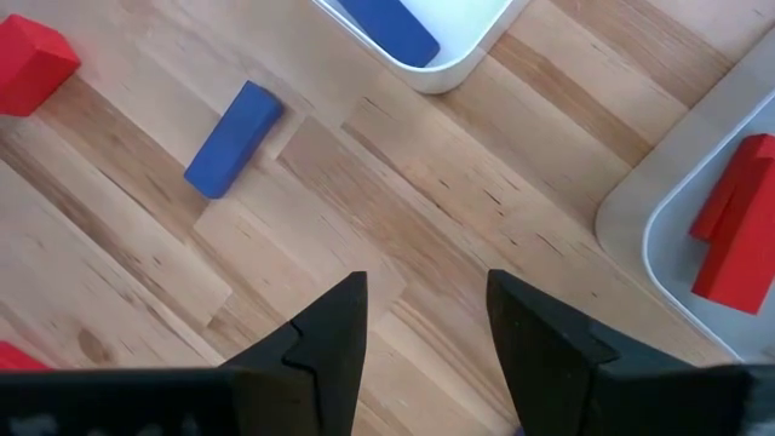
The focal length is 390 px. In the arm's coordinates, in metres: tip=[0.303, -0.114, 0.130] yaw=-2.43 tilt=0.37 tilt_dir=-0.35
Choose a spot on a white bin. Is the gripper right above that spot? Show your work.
White bin: at (466, 23)
Going straight down, the gripper lands at: (452, 239)
Gap right in the image ≈ 0.008 m
Gap up in the image ≈ 0.129 m
Image right, in the arm's axes = (cos(yaw), sin(yaw)) = (cos(-2.43), sin(-2.43)) = (-0.757, -0.653)
Image up, in the arm's axes = (-sin(yaw), cos(yaw)) = (0.653, -0.757)
Move = gap right × image right + gap up × image up = 0.008 × (-0.757, -0.653) + 0.129 × (0.653, -0.757) = (0.078, -0.103) m
Target = tip + move = (0.303, -0.114) + (0.078, -0.103) = (0.381, -0.217) m
Distance to move = √(0.078² + (-0.103)²) = 0.129 m
Lined up (within 0.02 m)? 0.129 ≥ 0.02, so no
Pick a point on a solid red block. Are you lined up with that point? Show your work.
Solid red block: at (735, 274)
Going straight down, the gripper lands at: (452, 239)
Gap right in the image ≈ 0.141 m
Gap up in the image ≈ -0.012 m
Image right, in the arm's axes = (cos(yaw), sin(yaw)) = (cos(-2.43), sin(-2.43)) = (-0.757, -0.653)
Image up, in the arm's axes = (-sin(yaw), cos(yaw)) = (0.653, -0.757)
Move = gap right × image right + gap up × image up = 0.141 × (-0.757, -0.653) + (-0.012) × (0.653, -0.757) = (-0.115, -0.083) m
Target = tip + move = (0.303, -0.114) + (-0.115, -0.083) = (0.188, -0.197) m
Distance to move = √((-0.115)² + (-0.083)²) = 0.142 m
Lined up (within 0.02 m)? 0.142 ≥ 0.02, so no
